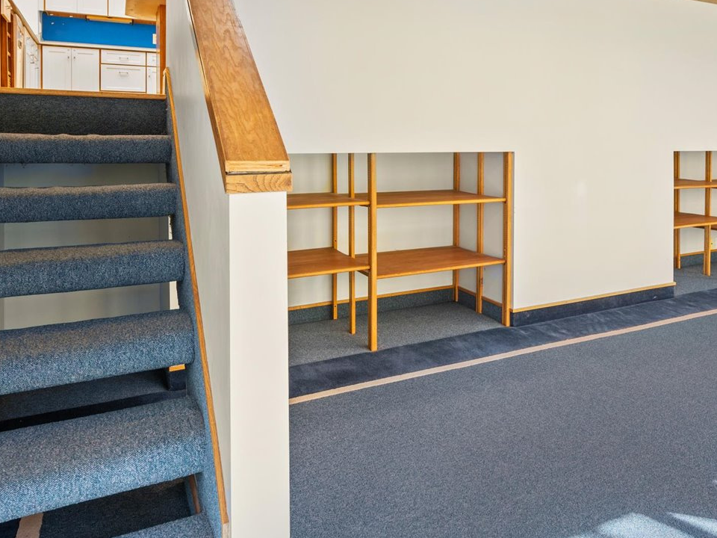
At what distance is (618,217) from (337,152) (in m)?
2.27

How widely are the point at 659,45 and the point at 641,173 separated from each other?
1.04m

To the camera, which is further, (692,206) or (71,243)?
(692,206)

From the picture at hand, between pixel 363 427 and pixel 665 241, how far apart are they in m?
3.19

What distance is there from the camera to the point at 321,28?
12.0 ft

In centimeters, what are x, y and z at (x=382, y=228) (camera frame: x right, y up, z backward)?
(20, 32, -476)

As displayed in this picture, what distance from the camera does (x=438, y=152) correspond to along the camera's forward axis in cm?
461

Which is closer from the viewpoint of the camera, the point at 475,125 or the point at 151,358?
the point at 151,358

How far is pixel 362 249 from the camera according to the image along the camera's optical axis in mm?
4669

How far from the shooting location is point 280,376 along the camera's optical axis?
1602 mm

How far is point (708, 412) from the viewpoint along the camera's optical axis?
2869 mm

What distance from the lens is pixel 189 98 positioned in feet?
7.88

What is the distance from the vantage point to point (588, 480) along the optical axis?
241 centimetres

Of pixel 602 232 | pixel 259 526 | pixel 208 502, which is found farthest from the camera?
pixel 602 232

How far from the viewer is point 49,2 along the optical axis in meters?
8.59

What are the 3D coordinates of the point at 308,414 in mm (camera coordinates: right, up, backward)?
(-198, -648, -3187)

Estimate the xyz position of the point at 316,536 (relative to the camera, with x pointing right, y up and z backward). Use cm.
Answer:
(-10, -83, -224)

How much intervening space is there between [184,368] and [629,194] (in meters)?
3.30

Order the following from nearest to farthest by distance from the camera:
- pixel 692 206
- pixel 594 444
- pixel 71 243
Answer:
pixel 594 444, pixel 71 243, pixel 692 206

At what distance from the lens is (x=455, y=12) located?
3.90m

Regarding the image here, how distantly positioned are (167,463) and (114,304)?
86.5 inches

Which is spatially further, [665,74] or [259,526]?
[665,74]

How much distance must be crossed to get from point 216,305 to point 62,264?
92 centimetres
